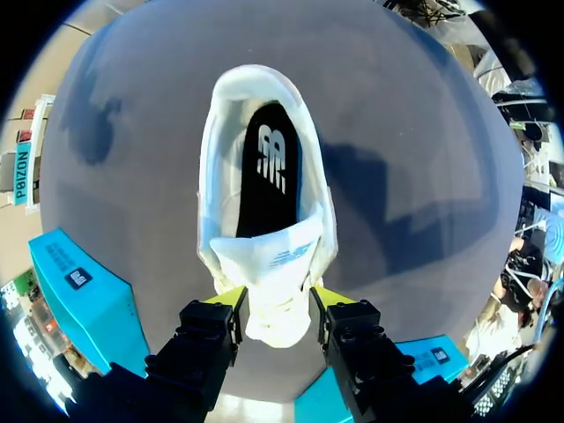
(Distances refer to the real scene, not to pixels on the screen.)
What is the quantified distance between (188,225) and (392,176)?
267 mm

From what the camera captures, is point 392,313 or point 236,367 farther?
point 236,367

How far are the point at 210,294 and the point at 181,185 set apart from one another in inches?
6.16

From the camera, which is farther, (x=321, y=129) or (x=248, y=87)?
(x=321, y=129)

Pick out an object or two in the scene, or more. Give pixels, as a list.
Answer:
- shoe (265, 265)

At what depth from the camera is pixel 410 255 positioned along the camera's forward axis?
0.22m

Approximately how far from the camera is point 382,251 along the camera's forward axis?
0.730 feet

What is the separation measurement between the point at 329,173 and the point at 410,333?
1.231 ft

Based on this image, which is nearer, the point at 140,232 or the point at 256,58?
the point at 256,58

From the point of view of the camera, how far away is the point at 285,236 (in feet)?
0.32

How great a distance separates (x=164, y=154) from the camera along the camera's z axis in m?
0.20

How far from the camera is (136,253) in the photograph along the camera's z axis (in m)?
0.23

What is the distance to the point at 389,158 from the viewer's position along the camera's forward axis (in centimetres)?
19.7

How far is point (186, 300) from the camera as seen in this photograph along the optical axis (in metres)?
0.24

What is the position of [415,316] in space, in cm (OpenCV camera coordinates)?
(26.3, 19.7, 25.2)

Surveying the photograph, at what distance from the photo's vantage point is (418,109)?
0.18m

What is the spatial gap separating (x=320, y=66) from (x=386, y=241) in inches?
9.59

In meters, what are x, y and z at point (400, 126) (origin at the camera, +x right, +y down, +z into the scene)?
(0.157, -0.117, 0.187)
